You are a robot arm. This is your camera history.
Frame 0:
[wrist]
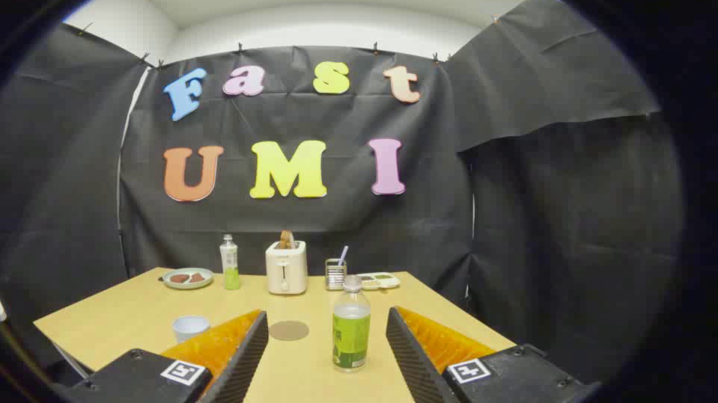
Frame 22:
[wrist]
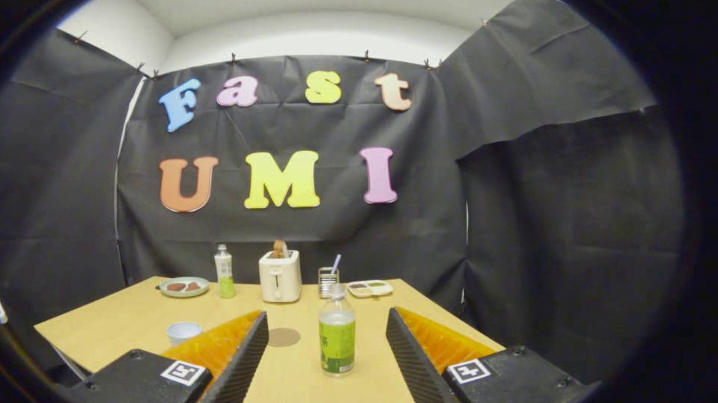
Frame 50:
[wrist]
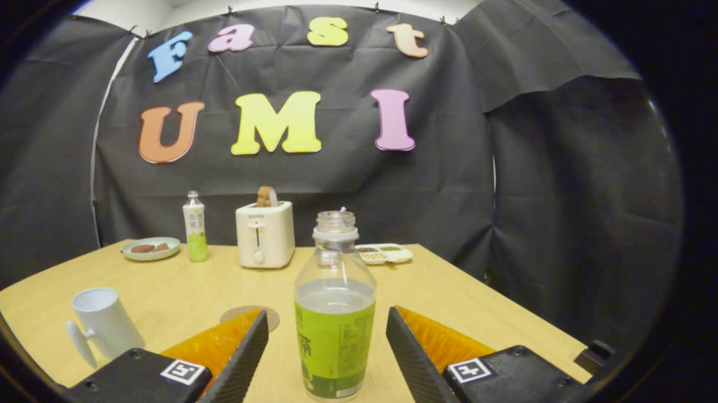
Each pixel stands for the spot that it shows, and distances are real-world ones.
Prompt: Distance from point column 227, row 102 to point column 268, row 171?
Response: I'd say 395 mm.

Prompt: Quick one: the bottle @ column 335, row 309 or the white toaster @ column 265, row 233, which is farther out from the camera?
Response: Probably the white toaster.

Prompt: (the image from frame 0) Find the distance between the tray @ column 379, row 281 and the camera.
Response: Estimated at 808 mm.

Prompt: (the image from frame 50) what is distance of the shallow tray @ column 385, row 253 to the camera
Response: Its depth is about 659 mm.

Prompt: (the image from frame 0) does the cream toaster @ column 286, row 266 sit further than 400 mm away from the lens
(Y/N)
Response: Y

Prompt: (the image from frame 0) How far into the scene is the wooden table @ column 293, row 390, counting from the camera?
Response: Roughly 252 mm.

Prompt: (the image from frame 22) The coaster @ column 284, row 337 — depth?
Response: It's roughly 466 mm from the lens.

